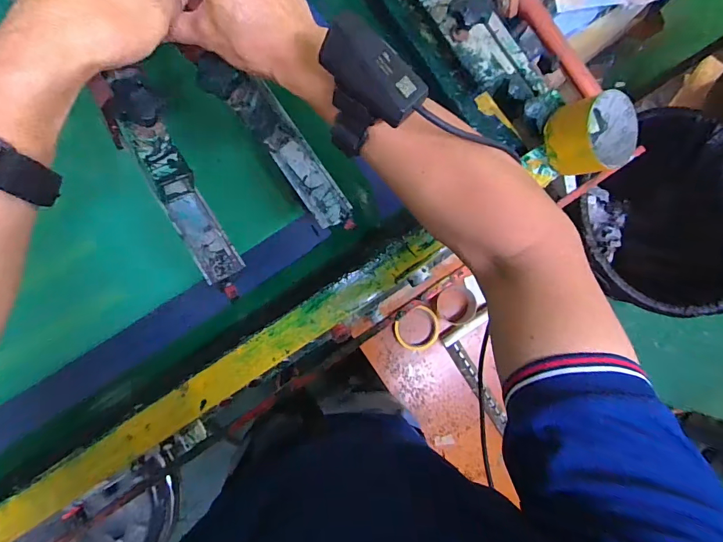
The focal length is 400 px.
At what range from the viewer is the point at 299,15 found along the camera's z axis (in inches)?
11.72

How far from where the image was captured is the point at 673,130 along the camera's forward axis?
106.2 cm

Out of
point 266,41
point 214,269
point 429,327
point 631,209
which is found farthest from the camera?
point 631,209

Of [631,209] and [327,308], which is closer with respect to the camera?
[327,308]

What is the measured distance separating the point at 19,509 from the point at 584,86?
0.850 m

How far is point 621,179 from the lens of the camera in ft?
4.170

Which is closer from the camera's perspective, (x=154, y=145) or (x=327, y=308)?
(x=154, y=145)

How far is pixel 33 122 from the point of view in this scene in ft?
0.722

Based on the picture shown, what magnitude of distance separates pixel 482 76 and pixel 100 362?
0.578m

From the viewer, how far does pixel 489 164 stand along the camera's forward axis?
0.897 ft

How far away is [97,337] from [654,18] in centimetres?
194.2

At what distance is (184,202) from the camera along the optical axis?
0.375 m

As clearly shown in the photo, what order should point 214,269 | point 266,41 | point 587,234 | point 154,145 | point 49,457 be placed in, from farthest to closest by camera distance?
point 587,234, point 49,457, point 214,269, point 154,145, point 266,41

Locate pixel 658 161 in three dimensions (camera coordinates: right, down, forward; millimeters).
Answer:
(843, -309, 1135)

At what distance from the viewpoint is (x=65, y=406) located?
48.1cm

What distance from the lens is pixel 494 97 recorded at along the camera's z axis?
20.49 inches

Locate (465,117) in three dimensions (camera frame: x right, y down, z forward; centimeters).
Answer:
(13.2, -19.5, 50.9)

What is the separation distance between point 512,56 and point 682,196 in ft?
3.005

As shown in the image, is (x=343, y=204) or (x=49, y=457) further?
(x=49, y=457)

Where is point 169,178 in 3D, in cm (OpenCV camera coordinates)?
(-16.2, -7.8, 34.0)

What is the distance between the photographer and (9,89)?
0.689 feet

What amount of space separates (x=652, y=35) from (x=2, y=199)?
6.404 ft
